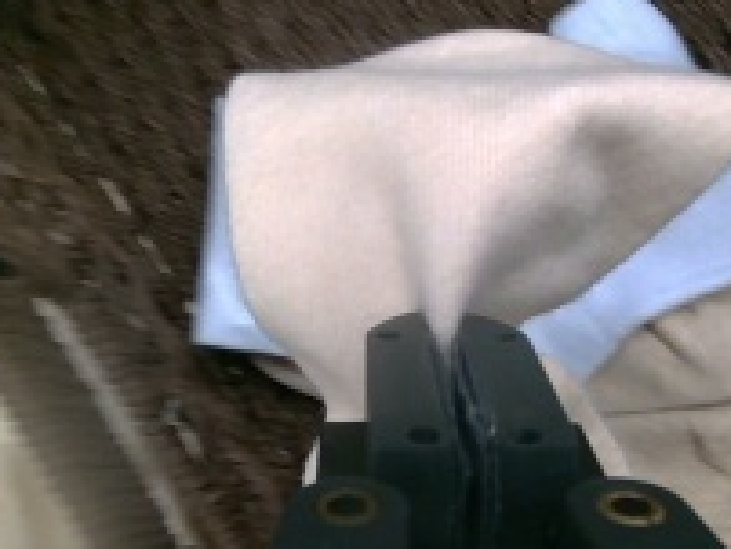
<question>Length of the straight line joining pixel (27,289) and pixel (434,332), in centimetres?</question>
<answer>10</answer>
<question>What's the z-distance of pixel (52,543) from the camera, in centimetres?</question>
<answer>25</answer>
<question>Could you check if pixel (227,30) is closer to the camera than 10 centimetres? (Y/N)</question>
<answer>N.</answer>
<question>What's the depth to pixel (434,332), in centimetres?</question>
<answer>12</answer>
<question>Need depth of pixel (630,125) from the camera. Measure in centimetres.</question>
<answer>11</answer>
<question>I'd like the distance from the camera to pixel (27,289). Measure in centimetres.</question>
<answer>18</answer>
